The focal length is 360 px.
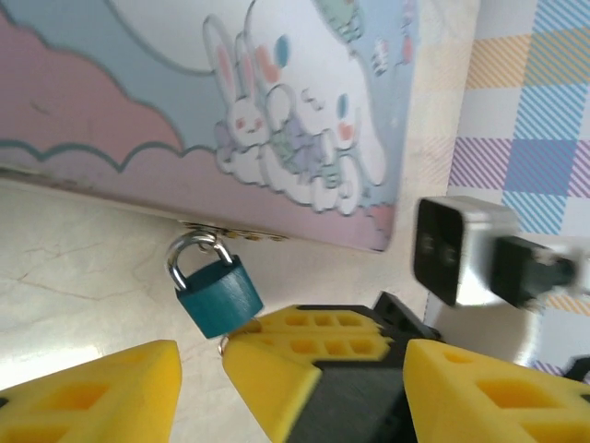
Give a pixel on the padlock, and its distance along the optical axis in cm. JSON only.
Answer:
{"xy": [217, 293], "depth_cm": 12.1}

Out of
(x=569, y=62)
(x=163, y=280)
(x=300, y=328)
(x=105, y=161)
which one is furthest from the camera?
(x=569, y=62)

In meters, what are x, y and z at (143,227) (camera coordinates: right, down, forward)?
(-0.065, 0.002, 0.160)

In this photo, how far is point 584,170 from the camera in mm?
550

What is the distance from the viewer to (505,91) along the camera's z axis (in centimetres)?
61.6

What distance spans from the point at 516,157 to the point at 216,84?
0.656 metres

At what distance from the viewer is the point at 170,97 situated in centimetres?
7.9

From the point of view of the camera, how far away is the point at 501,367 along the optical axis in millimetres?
74

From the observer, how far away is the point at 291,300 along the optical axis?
0.876ft

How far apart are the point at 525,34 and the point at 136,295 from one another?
2.401 ft

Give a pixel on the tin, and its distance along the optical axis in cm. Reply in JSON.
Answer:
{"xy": [231, 111], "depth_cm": 9.2}

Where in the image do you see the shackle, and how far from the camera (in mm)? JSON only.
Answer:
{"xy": [191, 256], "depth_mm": 184}

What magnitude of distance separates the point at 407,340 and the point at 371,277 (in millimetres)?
237

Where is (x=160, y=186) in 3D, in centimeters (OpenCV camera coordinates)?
(-2.8, -0.8, 7.9)

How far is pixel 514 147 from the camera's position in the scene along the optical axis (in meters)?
0.605

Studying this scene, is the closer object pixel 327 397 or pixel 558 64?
pixel 327 397

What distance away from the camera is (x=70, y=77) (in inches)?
2.54

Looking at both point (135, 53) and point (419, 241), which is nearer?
point (135, 53)

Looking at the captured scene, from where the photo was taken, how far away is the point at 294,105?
0.362ft

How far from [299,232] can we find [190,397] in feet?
0.442
